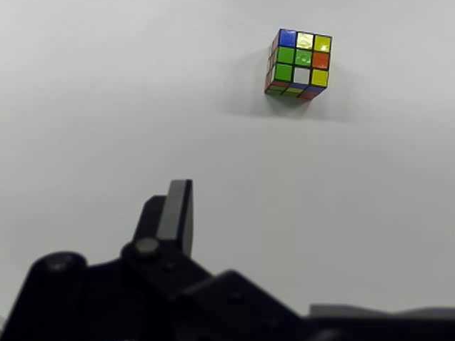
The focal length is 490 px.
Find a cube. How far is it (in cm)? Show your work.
Position in the image: (301, 49)
Endpoints: (294, 97), (304, 31)
Size in pixels = √((304 − 294)² + (97 − 31)²) = 67 px
Actual size ≈ 6.6 cm
Depth = focal length × actual size ÷ size in pixels = 490 × 6.6 ÷ 67 = 48.3 cm
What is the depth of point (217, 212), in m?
0.502
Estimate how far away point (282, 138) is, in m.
0.518
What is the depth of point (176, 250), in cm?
11.5
